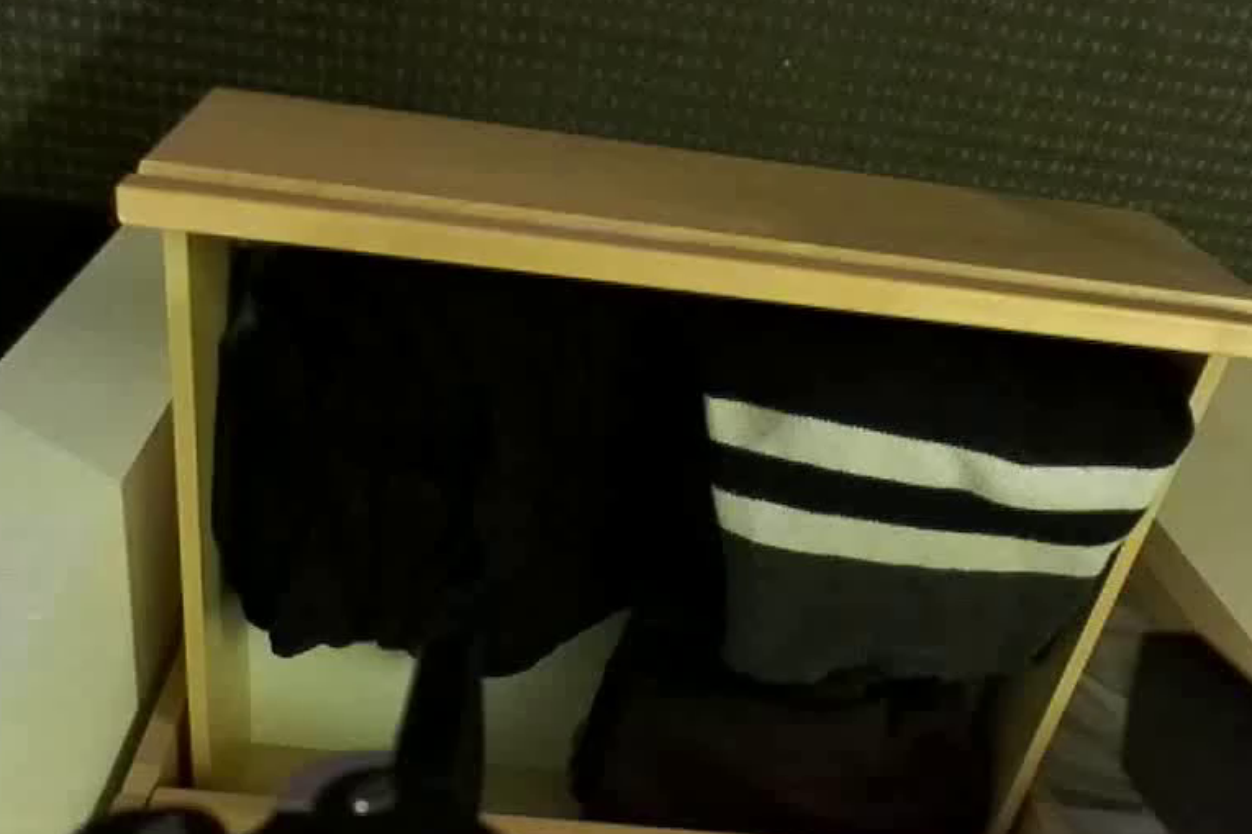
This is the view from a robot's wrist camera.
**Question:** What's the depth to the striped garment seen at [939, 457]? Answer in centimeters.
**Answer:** 66.0 cm.

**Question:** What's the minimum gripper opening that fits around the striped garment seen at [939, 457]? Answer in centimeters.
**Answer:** 25.3 cm.

